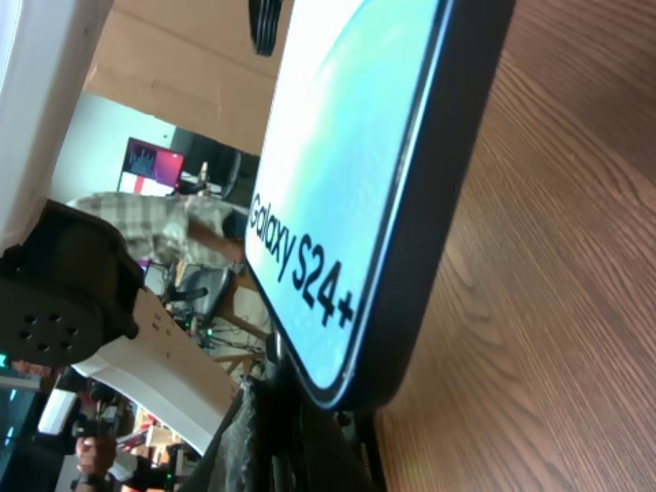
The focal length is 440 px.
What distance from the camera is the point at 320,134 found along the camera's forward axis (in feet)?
0.24

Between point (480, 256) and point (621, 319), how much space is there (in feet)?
0.48

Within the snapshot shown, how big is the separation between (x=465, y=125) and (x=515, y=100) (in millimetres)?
465

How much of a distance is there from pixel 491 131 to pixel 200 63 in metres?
0.47

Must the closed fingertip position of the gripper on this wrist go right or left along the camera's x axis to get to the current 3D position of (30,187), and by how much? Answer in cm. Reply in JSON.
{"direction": "left", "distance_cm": 15.5}

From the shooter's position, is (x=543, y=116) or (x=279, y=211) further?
(x=543, y=116)

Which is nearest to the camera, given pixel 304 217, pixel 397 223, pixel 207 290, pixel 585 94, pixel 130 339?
pixel 397 223

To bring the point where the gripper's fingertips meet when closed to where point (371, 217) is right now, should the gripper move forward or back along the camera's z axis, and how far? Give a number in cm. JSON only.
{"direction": "back", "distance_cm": 4.4}

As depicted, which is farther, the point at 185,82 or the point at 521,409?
the point at 185,82

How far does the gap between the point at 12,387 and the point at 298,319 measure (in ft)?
16.32

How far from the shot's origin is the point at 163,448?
1.48m

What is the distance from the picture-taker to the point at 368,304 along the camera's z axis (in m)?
0.05

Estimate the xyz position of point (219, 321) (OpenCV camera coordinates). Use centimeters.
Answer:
(-49.0, 34.1, 196.8)

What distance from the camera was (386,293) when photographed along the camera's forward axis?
0.158 ft

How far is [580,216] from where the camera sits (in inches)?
14.07

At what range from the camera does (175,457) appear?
4.496 ft

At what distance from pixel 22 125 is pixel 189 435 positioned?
0.27m

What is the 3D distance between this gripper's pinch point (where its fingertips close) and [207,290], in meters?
1.92

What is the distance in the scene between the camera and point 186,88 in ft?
2.36

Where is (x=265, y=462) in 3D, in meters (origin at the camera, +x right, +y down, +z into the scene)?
(-0.009, 0.031, 0.063)

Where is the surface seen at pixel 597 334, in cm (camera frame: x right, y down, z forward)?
(18.6, 6.1, 31.9)

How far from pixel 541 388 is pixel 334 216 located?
34.5cm

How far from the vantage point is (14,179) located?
22.1 cm

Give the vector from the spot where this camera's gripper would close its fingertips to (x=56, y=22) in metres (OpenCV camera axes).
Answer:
(-0.114, -0.135, 0.094)

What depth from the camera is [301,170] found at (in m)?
0.08

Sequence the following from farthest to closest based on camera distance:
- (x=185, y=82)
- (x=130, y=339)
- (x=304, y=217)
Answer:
(x=185, y=82) → (x=130, y=339) → (x=304, y=217)

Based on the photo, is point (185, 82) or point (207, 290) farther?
point (207, 290)
